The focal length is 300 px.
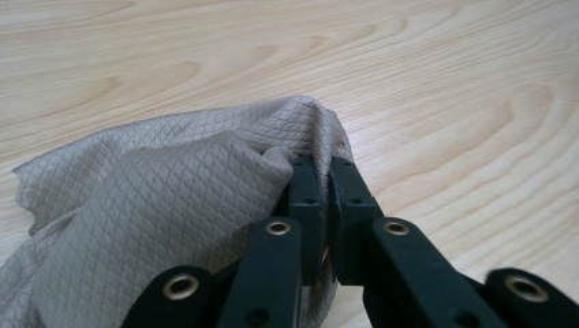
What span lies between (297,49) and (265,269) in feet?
0.53

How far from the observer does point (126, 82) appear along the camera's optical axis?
15.2 centimetres

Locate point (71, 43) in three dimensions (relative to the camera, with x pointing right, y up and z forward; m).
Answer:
(-0.117, 0.065, 0.158)

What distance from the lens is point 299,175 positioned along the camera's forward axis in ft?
0.32

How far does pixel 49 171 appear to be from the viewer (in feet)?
0.32

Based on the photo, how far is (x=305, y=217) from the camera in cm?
7.8

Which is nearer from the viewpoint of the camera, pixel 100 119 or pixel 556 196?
pixel 100 119

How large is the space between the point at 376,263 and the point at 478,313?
0.02m

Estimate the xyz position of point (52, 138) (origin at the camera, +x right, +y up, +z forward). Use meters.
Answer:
(-0.104, 0.011, 0.129)

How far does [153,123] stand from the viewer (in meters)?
0.12

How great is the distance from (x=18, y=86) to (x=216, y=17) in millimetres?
113

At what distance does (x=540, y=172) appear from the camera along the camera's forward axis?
0.572 feet

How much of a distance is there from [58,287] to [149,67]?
0.385ft

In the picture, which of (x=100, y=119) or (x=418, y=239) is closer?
(x=418, y=239)

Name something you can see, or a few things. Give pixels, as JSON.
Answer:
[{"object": "cloth", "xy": [157, 205]}]

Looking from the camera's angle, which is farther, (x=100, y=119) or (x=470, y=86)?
(x=470, y=86)

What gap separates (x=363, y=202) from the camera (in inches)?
3.12

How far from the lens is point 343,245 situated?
0.08 m
